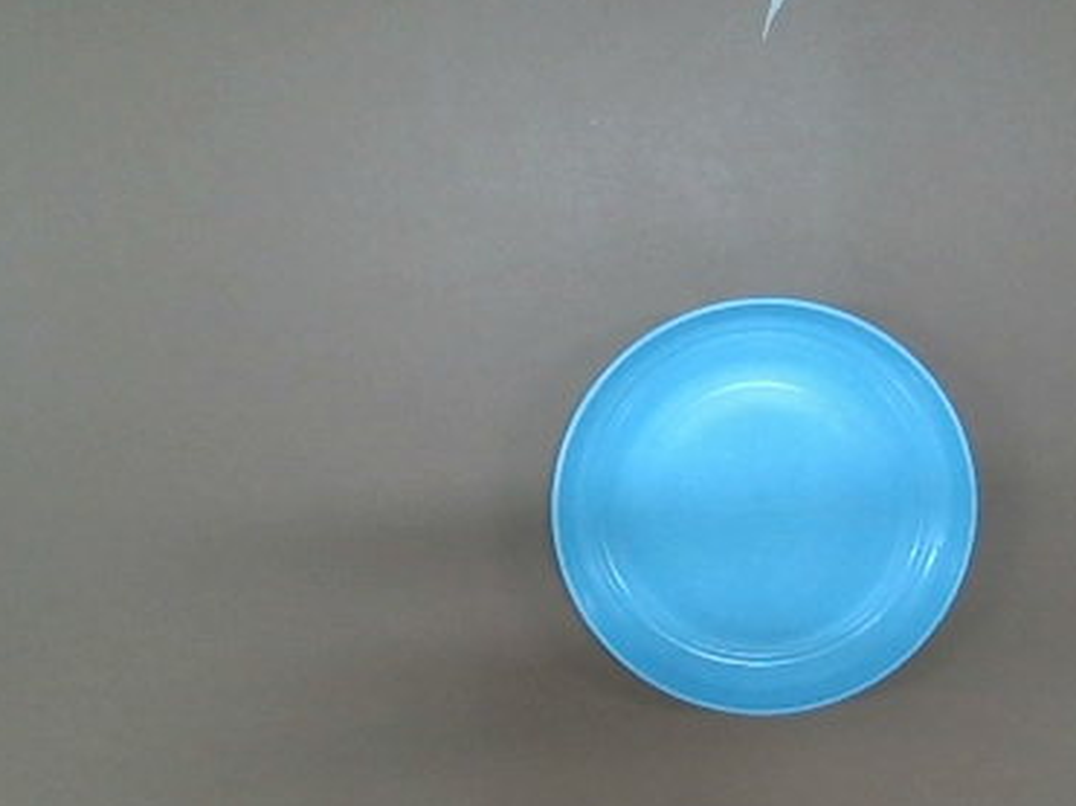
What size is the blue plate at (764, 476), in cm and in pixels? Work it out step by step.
Physical size ~ 19.8 cm
Edges: (552, 507), (975, 507)
Size in pixels = 975 - 552 = 423 px
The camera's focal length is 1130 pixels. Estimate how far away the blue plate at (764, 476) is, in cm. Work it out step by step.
Distance from the camera = focal length * physical size / size in pixels = 1130 * 19.8 / 423 = 52.9 cm
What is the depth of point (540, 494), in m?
0.55
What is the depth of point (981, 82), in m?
0.52
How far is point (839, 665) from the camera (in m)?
0.54
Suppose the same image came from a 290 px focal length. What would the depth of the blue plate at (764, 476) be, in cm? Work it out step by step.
Distance from the camera = focal length * physical size / size in pixels = 290 * 19.8 / 423 = 13.6 cm
